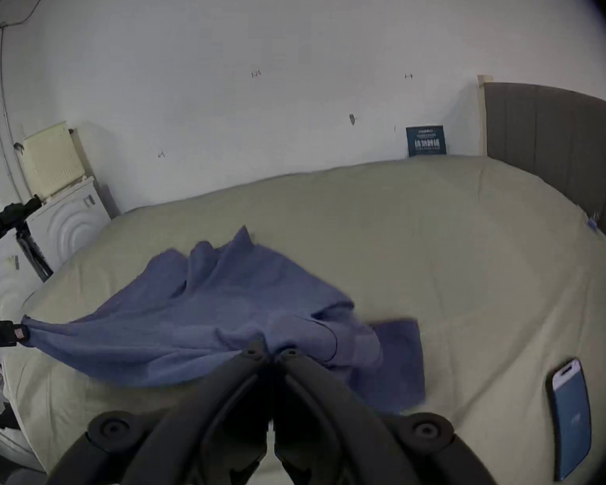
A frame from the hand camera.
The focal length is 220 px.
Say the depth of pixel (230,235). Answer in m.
0.531 m
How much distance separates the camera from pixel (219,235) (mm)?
551 mm
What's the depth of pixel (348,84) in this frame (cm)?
75.2 cm
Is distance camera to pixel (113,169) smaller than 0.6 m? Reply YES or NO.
NO
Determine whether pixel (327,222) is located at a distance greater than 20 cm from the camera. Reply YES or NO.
YES
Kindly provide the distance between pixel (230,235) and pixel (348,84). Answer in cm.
75.3 cm
